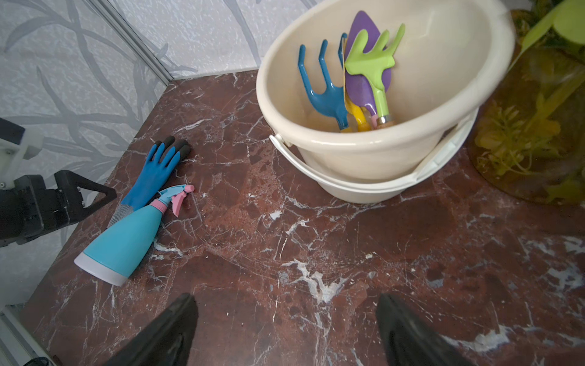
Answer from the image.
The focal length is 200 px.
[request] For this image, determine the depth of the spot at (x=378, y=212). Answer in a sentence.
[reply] The distance between the lens and the spot at (x=378, y=212) is 11.9in.
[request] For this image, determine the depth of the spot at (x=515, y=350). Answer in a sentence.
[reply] The distance between the lens and the spot at (x=515, y=350) is 8.1in.
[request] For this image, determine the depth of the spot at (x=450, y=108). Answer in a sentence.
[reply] The distance between the lens and the spot at (x=450, y=108) is 5.5in.
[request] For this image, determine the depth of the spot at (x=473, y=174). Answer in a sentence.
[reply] The distance between the lens and the spot at (x=473, y=174) is 11.2in.
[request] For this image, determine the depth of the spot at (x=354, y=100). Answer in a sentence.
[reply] The distance between the lens and the spot at (x=354, y=100) is 11.0in.
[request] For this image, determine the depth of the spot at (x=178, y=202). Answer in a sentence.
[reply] The distance between the lens and the spot at (x=178, y=202) is 16.5in.
